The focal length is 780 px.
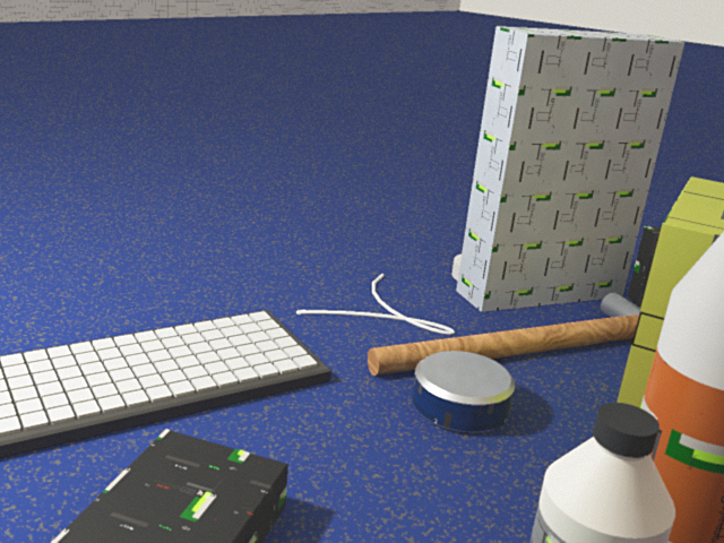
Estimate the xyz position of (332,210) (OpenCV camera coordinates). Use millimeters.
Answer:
(-44, -89, 1139)

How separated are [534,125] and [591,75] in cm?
7.7

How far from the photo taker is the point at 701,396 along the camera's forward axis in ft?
1.47

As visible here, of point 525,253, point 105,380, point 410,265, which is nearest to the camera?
point 105,380

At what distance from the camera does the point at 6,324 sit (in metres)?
0.74

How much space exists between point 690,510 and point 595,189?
45.4cm

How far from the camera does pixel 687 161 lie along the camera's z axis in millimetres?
1654

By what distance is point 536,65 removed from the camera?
0.77 meters

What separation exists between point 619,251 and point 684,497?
1.562 ft

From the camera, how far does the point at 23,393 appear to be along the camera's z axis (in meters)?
0.61

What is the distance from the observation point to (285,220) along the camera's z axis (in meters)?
1.08

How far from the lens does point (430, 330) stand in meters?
0.81

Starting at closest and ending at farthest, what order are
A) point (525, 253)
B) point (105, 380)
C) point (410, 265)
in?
point (105, 380)
point (525, 253)
point (410, 265)

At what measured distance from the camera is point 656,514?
0.39 metres

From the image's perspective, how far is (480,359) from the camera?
68.9 centimetres

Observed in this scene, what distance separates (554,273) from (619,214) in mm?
99

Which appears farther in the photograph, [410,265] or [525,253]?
[410,265]

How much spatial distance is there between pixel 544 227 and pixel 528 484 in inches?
13.49

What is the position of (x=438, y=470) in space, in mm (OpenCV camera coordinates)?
(58, 151, 594)

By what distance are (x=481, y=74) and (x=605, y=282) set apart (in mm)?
1803

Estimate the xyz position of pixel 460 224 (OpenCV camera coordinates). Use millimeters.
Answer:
(144, -68, 1135)

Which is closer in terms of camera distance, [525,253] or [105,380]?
[105,380]
